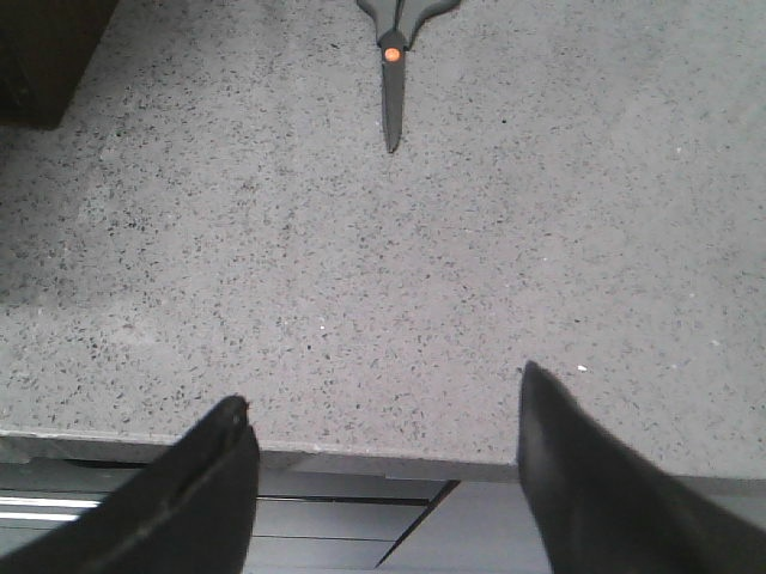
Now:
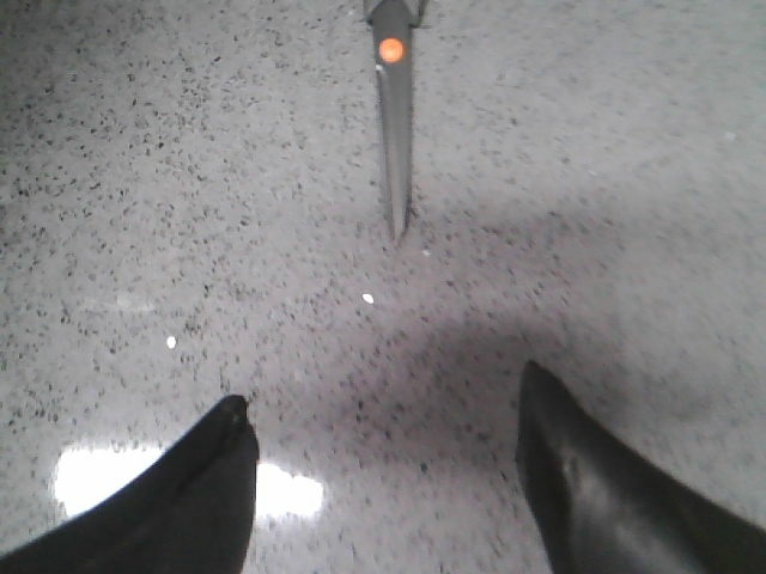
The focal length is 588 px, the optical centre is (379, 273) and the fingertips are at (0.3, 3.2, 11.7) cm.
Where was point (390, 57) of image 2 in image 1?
[392, 58]
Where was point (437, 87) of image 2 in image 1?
[421, 80]
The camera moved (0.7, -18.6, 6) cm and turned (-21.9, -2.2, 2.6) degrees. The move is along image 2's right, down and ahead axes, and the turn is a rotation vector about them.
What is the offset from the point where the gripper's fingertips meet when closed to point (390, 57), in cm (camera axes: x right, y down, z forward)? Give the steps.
Same point in image 1: (392, 58)
Lens distortion: small
Corrected for the turn = (392, 58) rotated by (21.9, 2.2, -2.6) degrees = (403, -258)
Parallax in y = -258 - 57 = -315 px
Pixels from centre = -258 - 273 = -531 px
Depth = (focal length * move down - pixels from centre * move ahead) / parallax = (588 * (-18.6) - (-531) * 6) / (-315) = (-10936.8 - (-3186)) / (-315) = -7750.8 / (-315) = 24.6 cm
Right of the camera = (x - centre x) * depth / focal length = (390 - 379) * 24.6 / 588 = 0.5 cm
Down from the camera = (y - centre y) * depth / focal length = (57 - 273) * 24.6 / 588 = -9.0 cm
From the fingertips = (right, down, depth) - fingertips = (0.5, -9.0, 24.6) - (0.3, 3.2, 11.7) = (0.2, -12.2, 12.9) cm
Would the fingertips close on that exact spot? no
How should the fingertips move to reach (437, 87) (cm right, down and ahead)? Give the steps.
Same point in image 1: (421, 80)
Lens distortion: small
Corrected for the turn = (421, 80) rotated by (21.9, 2.2, -2.6) degrees = (440, -226)
Parallax in y = -226 - 87 = -313 px
Pixels from centre = -226 - 273 = -499 px
Depth = (focal length * move down - pixels from centre * move ahead) / parallax = (588 * (-18.6) - (-499) * 6) / (-313) = (-10936.8 - (-2994)) / (-313) = -7942.8 / (-313) = 25.4 cm
Right of the camera = (x - centre x) * depth / focal length = (437 - 379) * 25.4 / 588 = 2.5 cm
Down from the camera = (y - centre y) * depth / focal length = (87 - 273) * 25.4 / 588 = -8.0 cm
From the fingertips = (right, down, depth) - fingertips = (2.5, -8.0, 25.4) - (0.3, 3.2, 11.7) = (2.2, -11.2, 13.7) cm
Would the fingertips close on that exact spot? no
